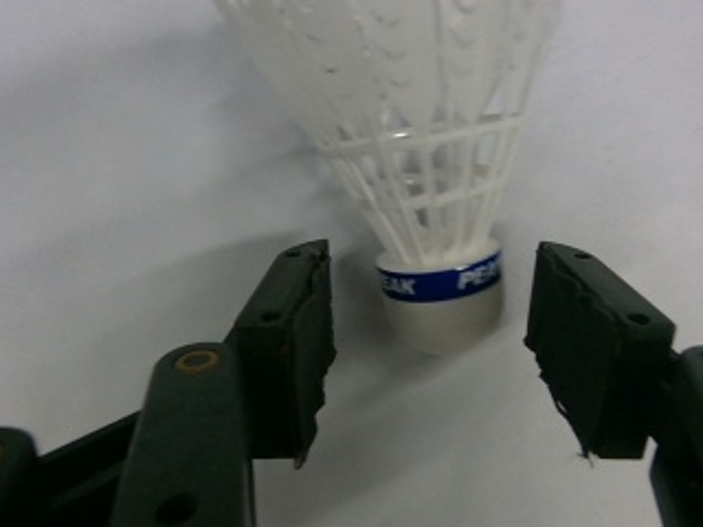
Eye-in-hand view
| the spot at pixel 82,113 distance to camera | 10.9 centimeters |
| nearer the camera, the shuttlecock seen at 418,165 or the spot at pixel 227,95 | The shuttlecock seen at 418,165 |
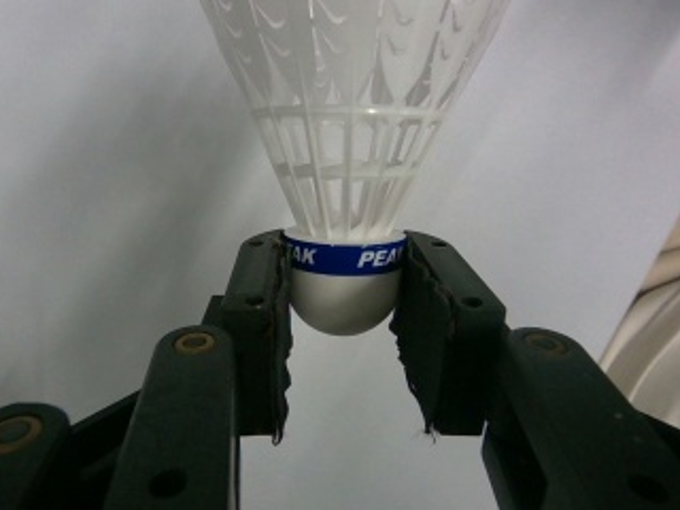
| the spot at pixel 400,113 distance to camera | 7.6 centimeters |
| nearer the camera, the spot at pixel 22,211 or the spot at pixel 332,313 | The spot at pixel 332,313 |
